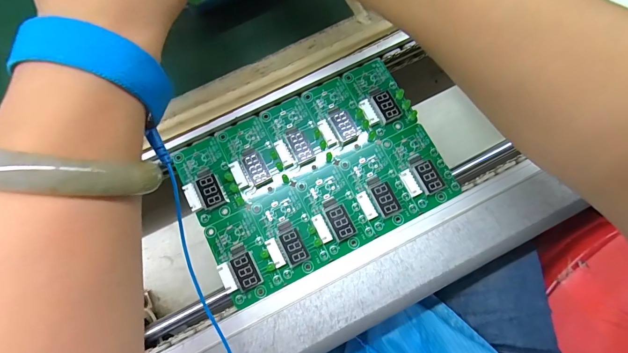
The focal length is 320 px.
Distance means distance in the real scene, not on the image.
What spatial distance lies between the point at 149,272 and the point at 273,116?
0.207 meters

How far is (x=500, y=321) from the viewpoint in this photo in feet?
1.236

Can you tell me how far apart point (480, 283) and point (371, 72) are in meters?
0.293

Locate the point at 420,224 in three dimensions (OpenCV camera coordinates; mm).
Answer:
(75, 33, 228)

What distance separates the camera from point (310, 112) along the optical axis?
255 millimetres

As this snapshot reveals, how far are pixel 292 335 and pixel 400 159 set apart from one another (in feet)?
0.474

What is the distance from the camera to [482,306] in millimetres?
385

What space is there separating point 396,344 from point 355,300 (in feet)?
0.752

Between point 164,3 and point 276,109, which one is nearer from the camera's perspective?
point 164,3

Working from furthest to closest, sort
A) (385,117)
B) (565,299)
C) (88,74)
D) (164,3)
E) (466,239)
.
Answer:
(565,299) → (385,117) → (466,239) → (164,3) → (88,74)

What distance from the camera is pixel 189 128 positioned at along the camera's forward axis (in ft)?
0.788

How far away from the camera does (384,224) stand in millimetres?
235

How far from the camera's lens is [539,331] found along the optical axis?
0.379m

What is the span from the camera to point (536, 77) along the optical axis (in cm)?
15.5

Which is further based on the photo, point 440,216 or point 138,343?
point 440,216

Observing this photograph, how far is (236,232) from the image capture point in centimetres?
23.3

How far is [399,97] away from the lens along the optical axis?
0.256 meters

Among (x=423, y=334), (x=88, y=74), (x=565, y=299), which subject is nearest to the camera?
(x=88, y=74)

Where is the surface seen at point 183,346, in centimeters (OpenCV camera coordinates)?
(-8.6, 11.1, 21.2)

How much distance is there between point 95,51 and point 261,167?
129 mm

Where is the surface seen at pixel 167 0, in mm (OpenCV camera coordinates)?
(-67, -80, 148)

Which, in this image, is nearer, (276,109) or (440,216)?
(440,216)
